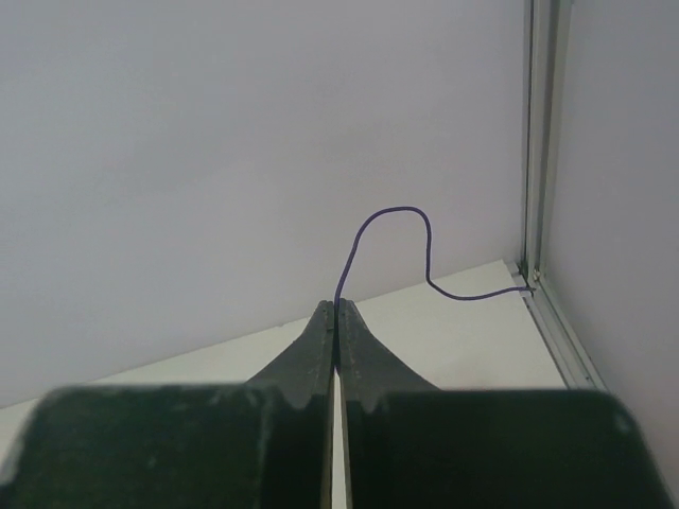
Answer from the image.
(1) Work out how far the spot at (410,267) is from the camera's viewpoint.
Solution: I'd say 67.8 centimetres.
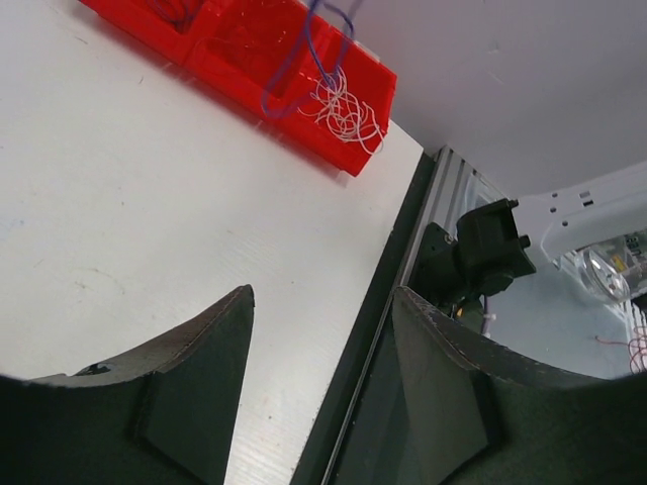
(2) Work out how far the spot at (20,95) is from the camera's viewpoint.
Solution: I'd say 35.4 centimetres.
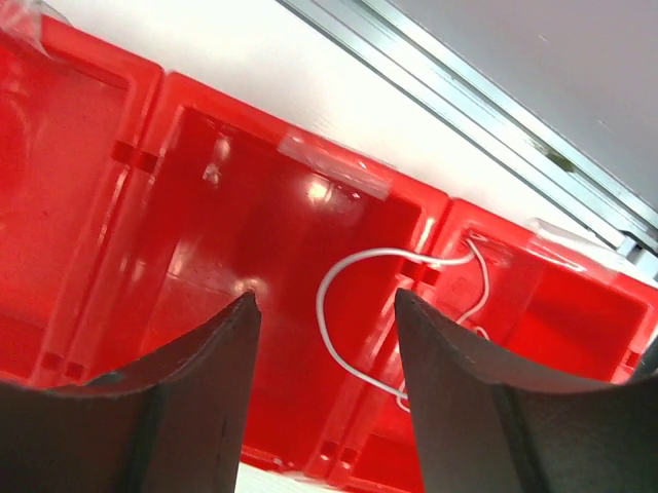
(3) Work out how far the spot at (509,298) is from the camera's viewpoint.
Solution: I'd say 25.7 centimetres.
